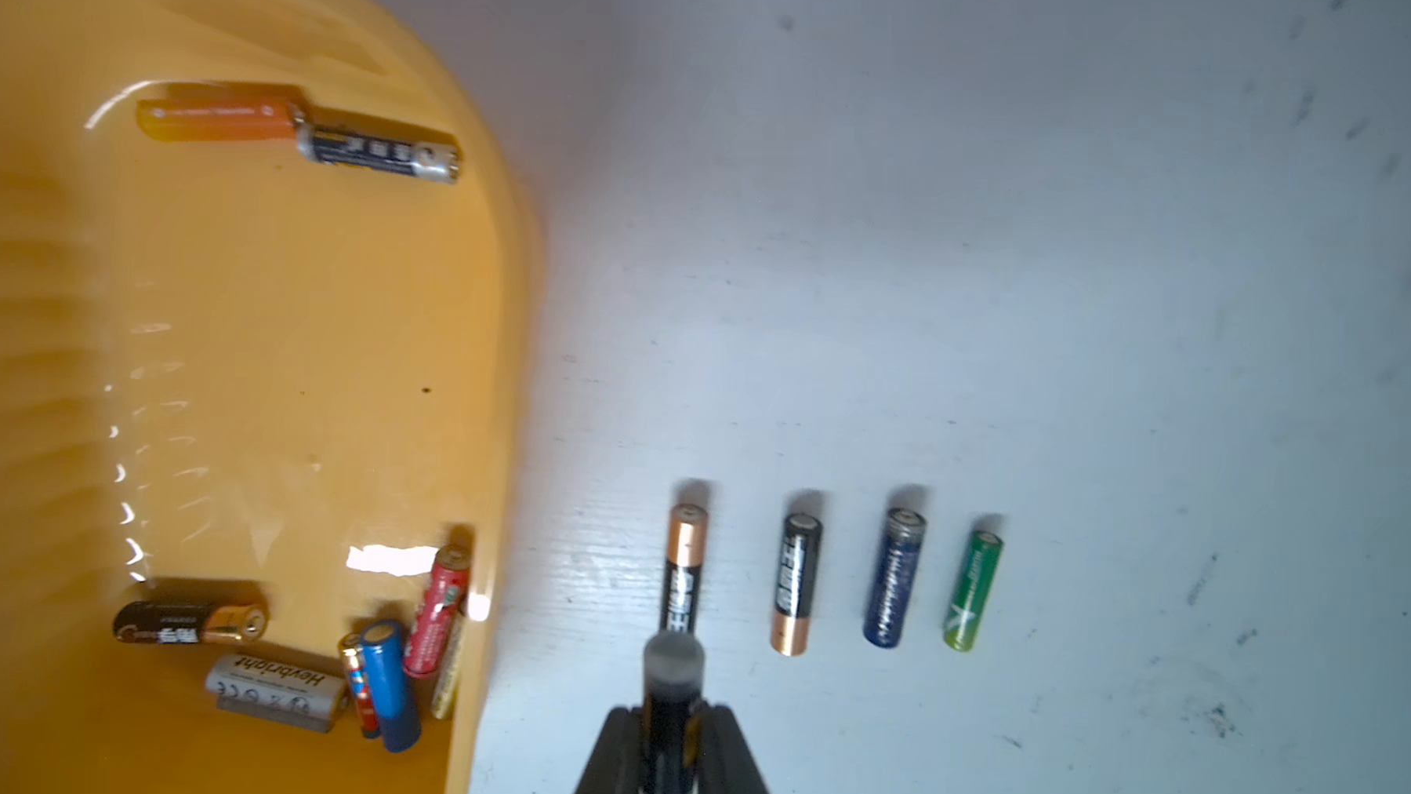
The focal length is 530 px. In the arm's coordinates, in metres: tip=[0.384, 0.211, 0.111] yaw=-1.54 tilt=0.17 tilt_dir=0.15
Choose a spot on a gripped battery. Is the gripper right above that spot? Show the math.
Gripped battery: pixel (668, 748)
Where the gripper would land: (663, 733)
Gap right in the picture ~ 0.001 m
Gap up in the picture ~ 0.005 m (measured parallel to the ground, though from here the point appears below the landing spot)
Picture right, in the arm's axes = (cos(yaw), sin(yaw)) = (cos(-1.54), sin(-1.54)) = (0.031, -1.000)
Picture up, in the arm's axes = (-sin(yaw), cos(yaw)) = (1.000, 0.031)
Move = gap right * picture right + gap up * picture up = 0.001 * (0.031, -1.000) + 0.005 * (1.000, 0.031) = (0.005, -0.001) m
Goal = tip + move = (0.384, 0.211) + (0.005, -0.001) = (0.389, 0.210) m
Length of the move = sqrt(0.005**2 + (-0.001)**2) = 0.005 m
Lined up (within 0.02 m)? 0.005 < 0.02, so yes
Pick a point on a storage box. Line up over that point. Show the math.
Storage box: pixel (251, 357)
Where the gripper would land: (663, 733)
Gap right in the picture ~ -0.139 m
Gap up in the picture ~ 0.047 m
Picture right, in the arm's axes = (cos(yaw), sin(yaw)) = (cos(-1.54), sin(-1.54)) = (0.031, -1.000)
Picture up, in the arm's axes = (-sin(yaw), cos(yaw)) = (1.000, 0.031)
Move = gap right * picture right + gap up * picture up = -0.139 * (0.031, -1.000) + 0.047 * (1.000, 0.031) = (0.043, 0.140) m
Goal = tip + move = (0.384, 0.211) + (0.043, 0.140) = (0.427, 0.351) m
Length of the move = sqrt(0.043**2 + 0.140**2) = 0.146 m
Lined up before moving (within 0.02 m)? 0.146 >= 0.02, so no
